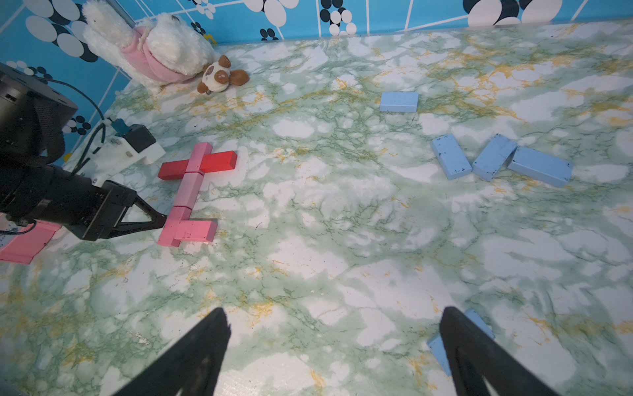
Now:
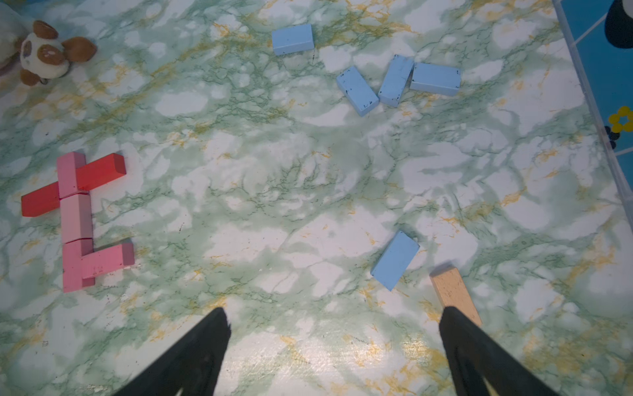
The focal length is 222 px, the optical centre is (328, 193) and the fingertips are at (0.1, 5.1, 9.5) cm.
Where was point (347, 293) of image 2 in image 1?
[394, 356]
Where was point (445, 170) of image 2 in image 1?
[539, 261]
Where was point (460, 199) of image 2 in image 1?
[555, 302]
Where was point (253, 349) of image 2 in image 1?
[280, 371]
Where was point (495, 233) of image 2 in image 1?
[603, 365]
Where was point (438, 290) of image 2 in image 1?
out of view
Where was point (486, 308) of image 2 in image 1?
out of view
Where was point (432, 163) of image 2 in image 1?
[523, 249]
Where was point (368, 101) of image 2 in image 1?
[460, 168]
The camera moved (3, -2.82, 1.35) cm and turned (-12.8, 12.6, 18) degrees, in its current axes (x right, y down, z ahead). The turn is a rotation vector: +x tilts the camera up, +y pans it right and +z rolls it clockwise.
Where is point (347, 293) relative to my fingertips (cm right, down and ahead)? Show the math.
In image 1: (394, 356)
Lens distortion: small, but non-square pixels can throw off triangulation
Estimated depth ≈ 26.8 cm
Right of the camera ≈ 2.3 cm
Down from the camera ≈ 11.3 cm
Offset = (right, down, depth) − fingertips = (2.3, 11.3, 26.8) − (0.1, 5.1, 9.5) = (2.2, 6.2, 17.3) cm
Between the fingers? no
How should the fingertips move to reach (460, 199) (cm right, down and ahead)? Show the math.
In image 1: (555, 302)
Lens distortion: small, but non-square pixels can throw off triangulation
Estimated depth ≈ 27.8 cm
Right of the camera = (x − centre x) × depth / focal length = (460 − 328) × 27.8 / 222 = 16.5 cm
Down from the camera = (y − centre y) × depth / focal length = (199 − 193) × 27.8 / 222 = 0.8 cm
Offset = (right, down, depth) − fingertips = (16.5, 0.8, 27.8) − (0.1, 5.1, 9.5) = (16.4, -4.3, 18.3) cm
Between the fingers? no
